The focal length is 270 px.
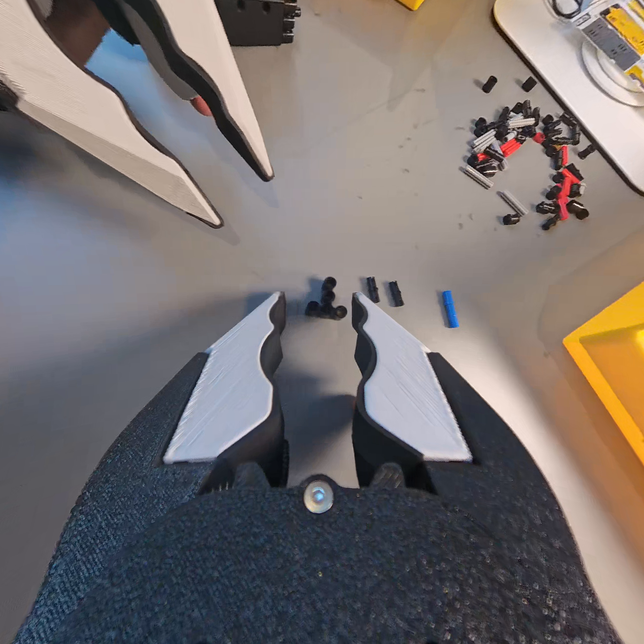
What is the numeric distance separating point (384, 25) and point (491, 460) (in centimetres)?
31.1

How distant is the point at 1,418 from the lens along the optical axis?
124 mm

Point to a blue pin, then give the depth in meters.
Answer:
[450,309], 0.169 meters

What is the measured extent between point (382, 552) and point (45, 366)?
16.9 centimetres

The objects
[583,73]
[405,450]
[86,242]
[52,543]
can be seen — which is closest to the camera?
[405,450]

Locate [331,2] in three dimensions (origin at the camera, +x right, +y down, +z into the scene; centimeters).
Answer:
(0.8, -25.1, 21.2)

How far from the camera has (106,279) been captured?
144 mm

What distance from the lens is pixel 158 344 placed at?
5.58 inches

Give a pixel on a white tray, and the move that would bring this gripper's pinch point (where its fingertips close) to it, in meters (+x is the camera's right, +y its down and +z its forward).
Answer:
[557, 87], offset (0.199, -0.184, 0.075)

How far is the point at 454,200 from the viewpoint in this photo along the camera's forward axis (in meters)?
0.192

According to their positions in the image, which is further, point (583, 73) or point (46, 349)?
point (583, 73)

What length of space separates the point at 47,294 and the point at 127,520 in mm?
144

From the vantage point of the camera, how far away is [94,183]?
0.153 metres

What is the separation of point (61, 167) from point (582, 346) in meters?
0.323

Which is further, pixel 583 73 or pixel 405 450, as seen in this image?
pixel 583 73

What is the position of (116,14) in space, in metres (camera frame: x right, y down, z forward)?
(-0.083, -0.124, 0.109)

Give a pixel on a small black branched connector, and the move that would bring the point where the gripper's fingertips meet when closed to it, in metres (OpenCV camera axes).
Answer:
(326, 304), offset (0.003, 0.004, 0.003)

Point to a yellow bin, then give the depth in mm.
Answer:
(606,376), 148 mm

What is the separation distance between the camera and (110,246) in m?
0.148

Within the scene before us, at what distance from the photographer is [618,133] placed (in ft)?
0.752

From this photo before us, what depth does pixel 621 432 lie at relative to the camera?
0.571ft
